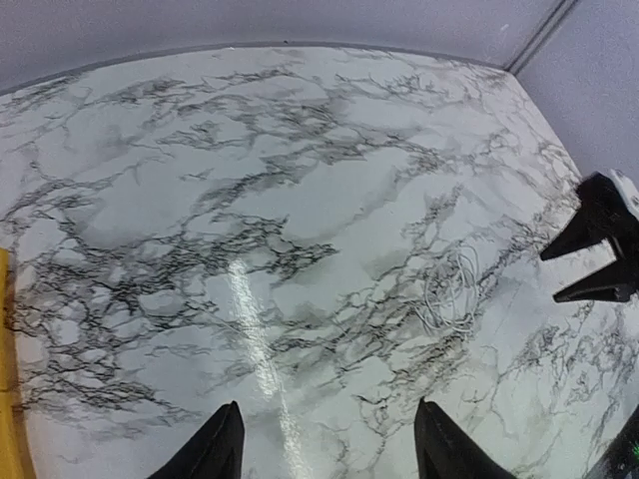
The distance from the camera to point (x=377, y=453) is 25 centimeters.
The estimated depth of point (x=300, y=12) from the camera is 41 centimeters.
The camera's distance to point (x=212, y=52) comes out to 39 centimeters.
From the lens, point (x=163, y=66) is about 36 centimeters away.
The camera sees point (x=289, y=46) at a depth of 43 centimeters.
Measured from the camera, the farther of point (x=557, y=458) and point (x=253, y=446) is point (x=557, y=458).
As the crow flies, point (x=377, y=453) to point (x=557, y=458) is 25 centimeters.
